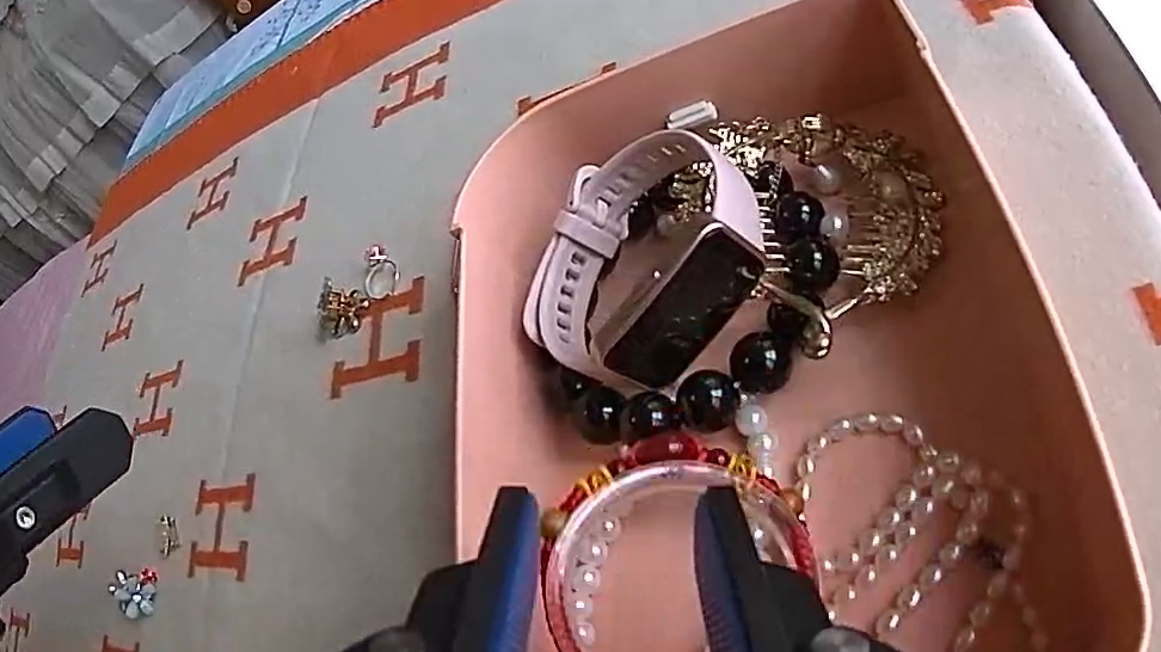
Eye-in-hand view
How much is the width of the pink watch?
~6.7 cm

what is distance of the pink tray to the camera
~15.7 cm

